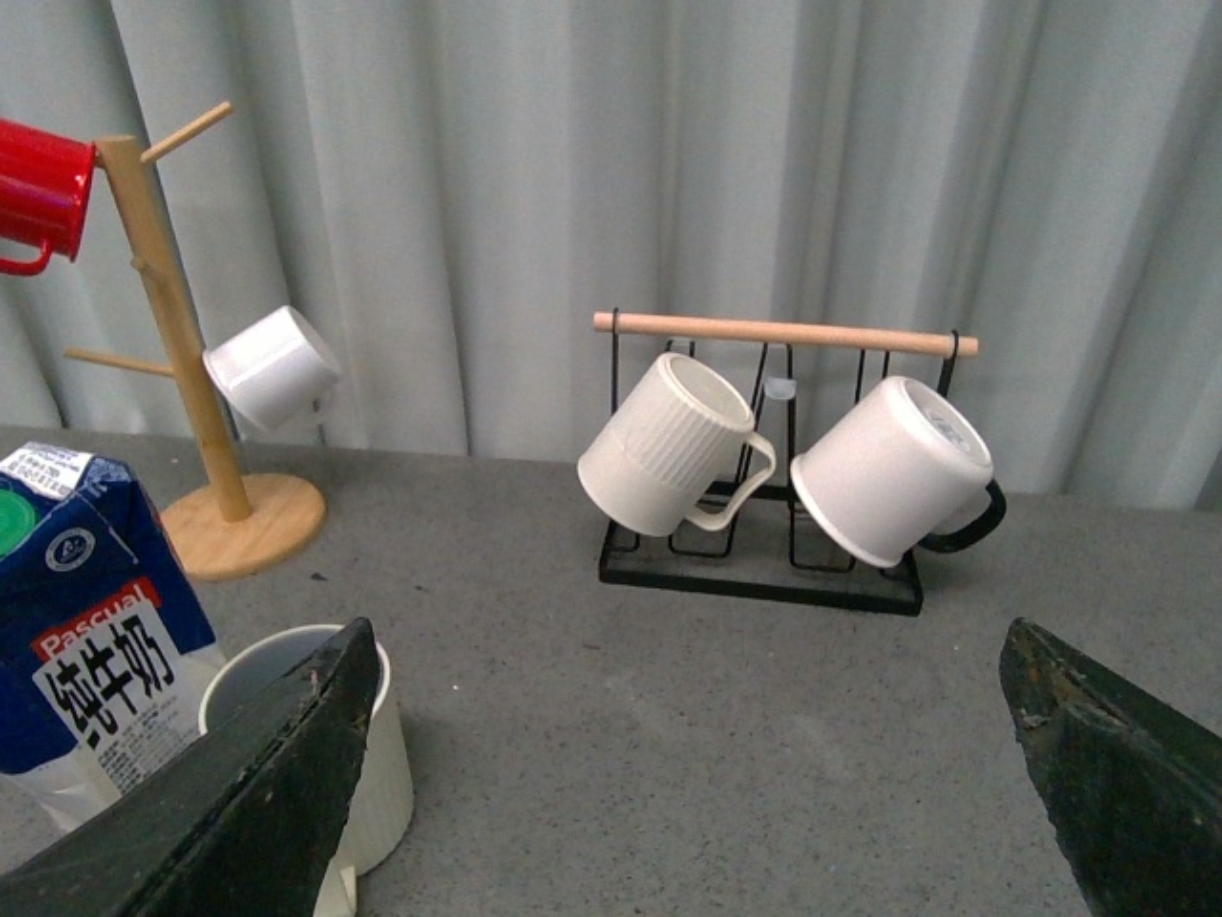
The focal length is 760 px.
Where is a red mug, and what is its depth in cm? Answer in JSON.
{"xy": [44, 167], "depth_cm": 41.3}
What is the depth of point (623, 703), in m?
0.447
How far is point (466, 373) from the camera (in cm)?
66.5
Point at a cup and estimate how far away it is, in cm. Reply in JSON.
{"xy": [684, 421], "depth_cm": 45.5}
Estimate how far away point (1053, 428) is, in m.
0.629
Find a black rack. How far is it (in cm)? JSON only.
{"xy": [774, 553], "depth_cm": 56.6}
